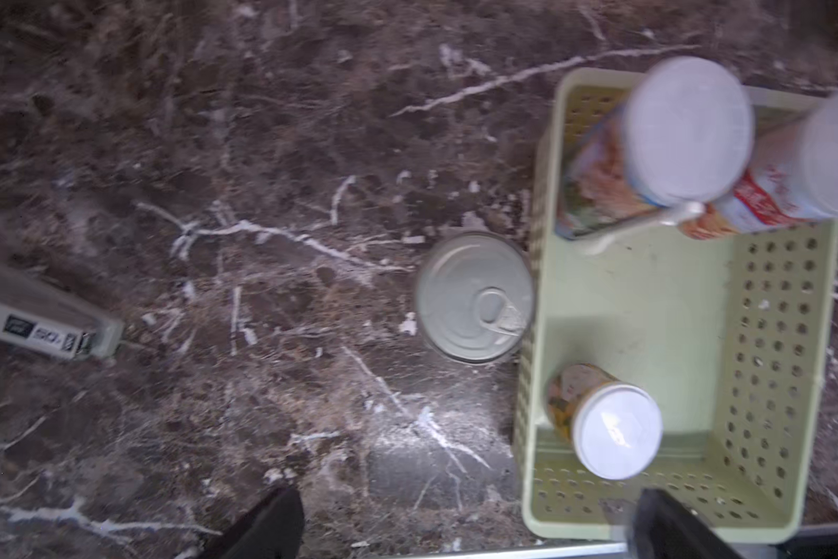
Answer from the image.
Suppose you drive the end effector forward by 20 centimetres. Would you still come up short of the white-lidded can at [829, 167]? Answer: No
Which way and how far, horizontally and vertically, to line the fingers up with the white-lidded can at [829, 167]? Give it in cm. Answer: right 20.4; up 6.3
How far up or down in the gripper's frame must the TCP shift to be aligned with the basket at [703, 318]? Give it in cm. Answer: down 7.2
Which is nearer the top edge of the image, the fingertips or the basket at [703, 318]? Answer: The basket at [703, 318]
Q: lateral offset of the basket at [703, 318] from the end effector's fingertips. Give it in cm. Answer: right 21.7
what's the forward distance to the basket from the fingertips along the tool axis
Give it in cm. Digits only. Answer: 22.8
